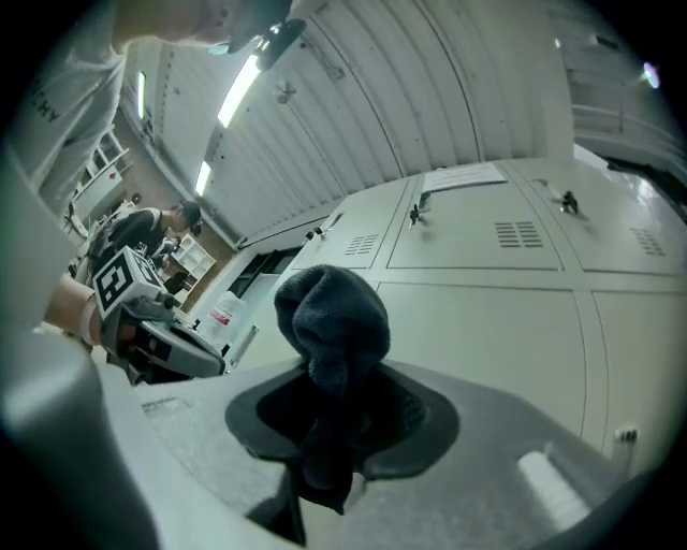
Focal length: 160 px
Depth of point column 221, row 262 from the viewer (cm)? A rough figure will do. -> 417
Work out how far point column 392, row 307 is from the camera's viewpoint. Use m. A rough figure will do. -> 0.21
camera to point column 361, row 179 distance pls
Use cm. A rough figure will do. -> 170
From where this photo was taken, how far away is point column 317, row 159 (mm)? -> 1682
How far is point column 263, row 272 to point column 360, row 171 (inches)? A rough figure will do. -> 109
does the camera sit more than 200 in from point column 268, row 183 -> No
